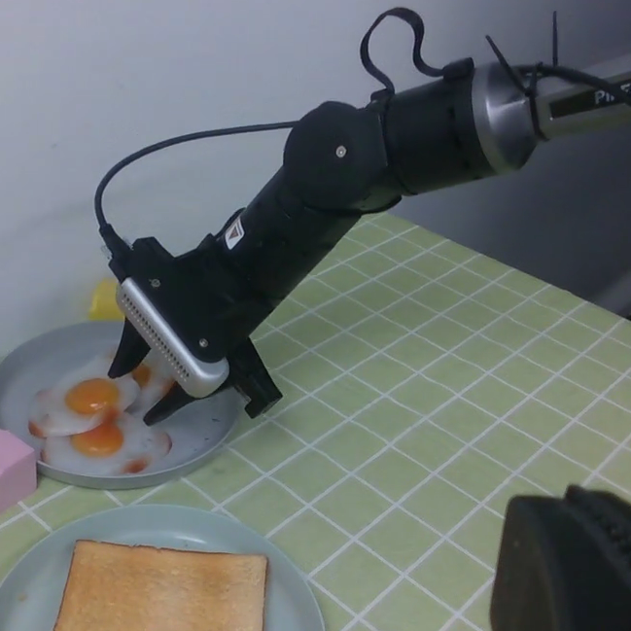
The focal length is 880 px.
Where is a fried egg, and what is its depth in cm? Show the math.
Position in the image: (114, 449)
Endpoints: (53, 467), (166, 432)
Span in the image = √((166 - 53)² + (467 - 432)²) = 118 px
Real span ≈ 8.7 cm
Depth = focal length × real span / span in the image = 880 × 8.7 / 118 = 64.9 cm
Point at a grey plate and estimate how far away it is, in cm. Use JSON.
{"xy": [153, 525], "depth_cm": 57.6}
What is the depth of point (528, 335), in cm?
82.8
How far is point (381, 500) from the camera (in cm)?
63.4
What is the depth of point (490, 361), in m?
0.794
